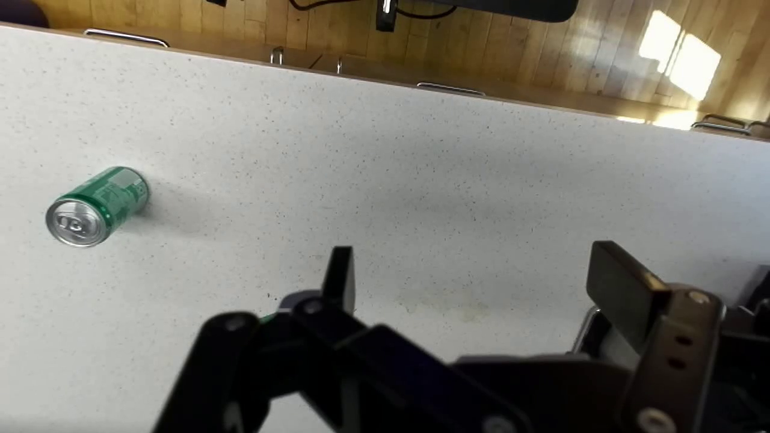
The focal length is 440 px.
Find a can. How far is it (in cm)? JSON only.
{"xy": [99, 205], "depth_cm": 43.8}
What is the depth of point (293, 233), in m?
0.565
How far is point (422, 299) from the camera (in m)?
0.620
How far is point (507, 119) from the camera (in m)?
0.525
